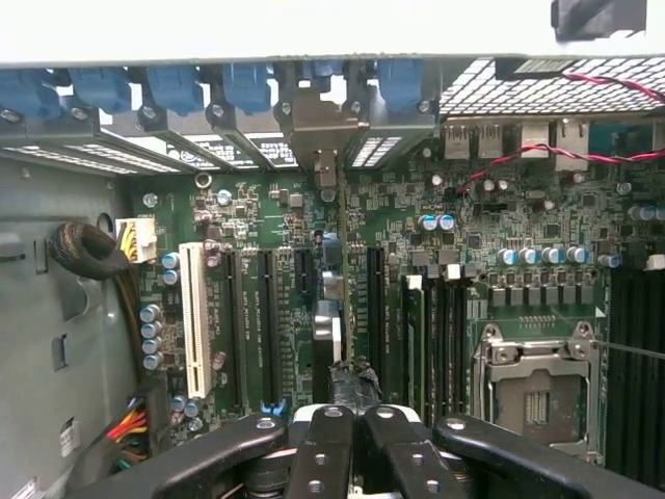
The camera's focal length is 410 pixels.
The depth at the spot at pixel x=418, y=288 is 215 mm.
The depth of the spot at pixel x=559, y=235 is 236 mm.
Looking through the camera, the spot at pixel x=228, y=198 is about 230 mm away.
In camera coordinates, the spot at pixel x=161, y=158 has a depth of 179 mm.
The depth at the spot at pixel x=179, y=310 is 235 mm.
